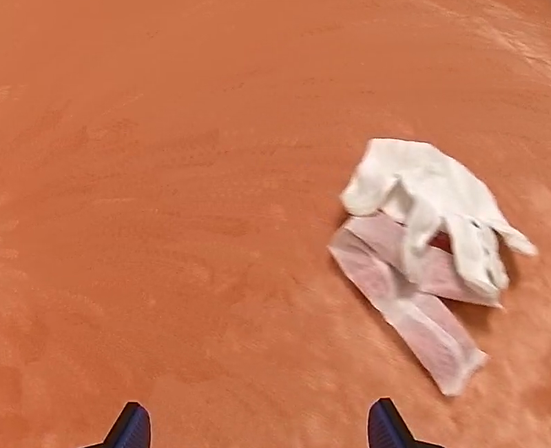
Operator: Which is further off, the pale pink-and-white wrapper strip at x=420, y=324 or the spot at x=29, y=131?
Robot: The spot at x=29, y=131.
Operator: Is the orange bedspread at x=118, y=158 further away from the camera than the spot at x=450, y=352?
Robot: yes
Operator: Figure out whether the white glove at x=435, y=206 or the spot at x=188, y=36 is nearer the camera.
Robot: The white glove at x=435, y=206, I think.
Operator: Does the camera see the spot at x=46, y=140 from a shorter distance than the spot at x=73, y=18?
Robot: yes
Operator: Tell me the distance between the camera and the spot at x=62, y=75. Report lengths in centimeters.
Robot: 29.7 centimetres from the camera.
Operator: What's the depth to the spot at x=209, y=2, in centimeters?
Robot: Roughly 39.8 centimetres.
